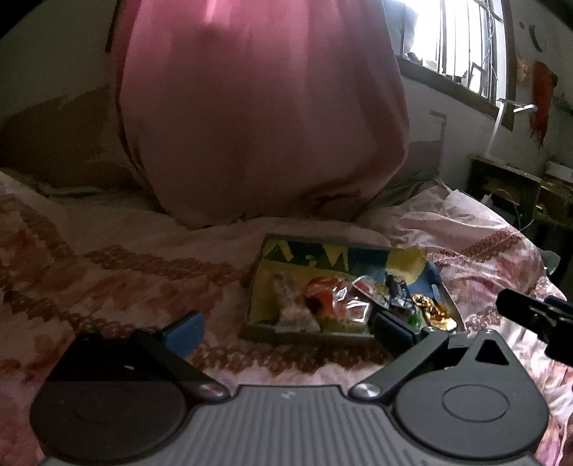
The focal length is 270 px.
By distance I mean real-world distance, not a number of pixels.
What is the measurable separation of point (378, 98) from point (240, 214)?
509mm

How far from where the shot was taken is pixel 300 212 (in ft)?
2.709

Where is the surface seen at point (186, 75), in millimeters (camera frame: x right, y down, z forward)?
(-282, -473, 572)

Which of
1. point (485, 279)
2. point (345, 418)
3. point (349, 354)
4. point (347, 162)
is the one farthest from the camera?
point (347, 162)

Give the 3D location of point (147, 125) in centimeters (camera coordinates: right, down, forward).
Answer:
(-37.5, -32.5, 57.1)

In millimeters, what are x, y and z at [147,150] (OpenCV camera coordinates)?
(-374, -259, 588)

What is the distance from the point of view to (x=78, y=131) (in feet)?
2.004

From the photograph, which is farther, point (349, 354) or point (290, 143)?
point (290, 143)

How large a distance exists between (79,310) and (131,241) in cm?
20.3

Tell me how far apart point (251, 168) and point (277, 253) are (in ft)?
1.001

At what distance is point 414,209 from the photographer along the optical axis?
2.422 feet

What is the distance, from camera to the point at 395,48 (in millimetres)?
742

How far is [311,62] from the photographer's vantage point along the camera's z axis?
577mm

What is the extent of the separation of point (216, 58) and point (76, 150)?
0.560 meters

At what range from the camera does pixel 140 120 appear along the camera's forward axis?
0.554 m

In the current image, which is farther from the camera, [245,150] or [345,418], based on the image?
[245,150]

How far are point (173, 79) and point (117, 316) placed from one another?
0.607 m

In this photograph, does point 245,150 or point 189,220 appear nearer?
point 189,220

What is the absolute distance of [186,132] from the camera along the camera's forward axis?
0.624 metres

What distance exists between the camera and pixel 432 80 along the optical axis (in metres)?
0.787

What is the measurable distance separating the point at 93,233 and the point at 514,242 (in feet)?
3.293

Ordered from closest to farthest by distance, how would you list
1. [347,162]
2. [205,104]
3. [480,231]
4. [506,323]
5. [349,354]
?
[349,354] < [506,323] < [480,231] < [205,104] < [347,162]

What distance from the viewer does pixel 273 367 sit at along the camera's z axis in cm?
31.2
